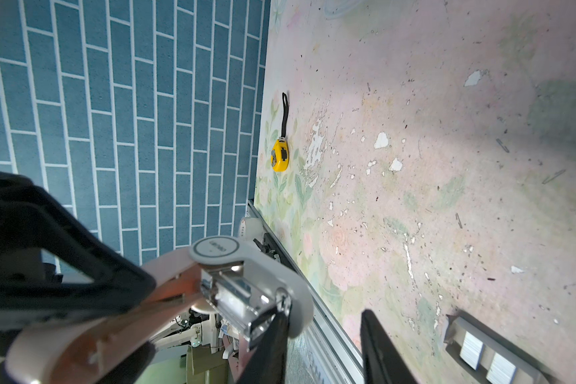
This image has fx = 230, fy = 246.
To push the staples off the nearer of the photo's left and right edges, which side of it do I poke, left or right? Left
To bring the camera into contact with one of the yellow tape measure or the staples, which needs more travel? The yellow tape measure
If a plate must go to the right of both the staples and the yellow tape measure in the image, which one must it go beside, the staples or the yellow tape measure? The staples
If a depth map placed the yellow tape measure at the distance where the staples really is, would the mapped distance for the yellow tape measure be too high or too low? Too low
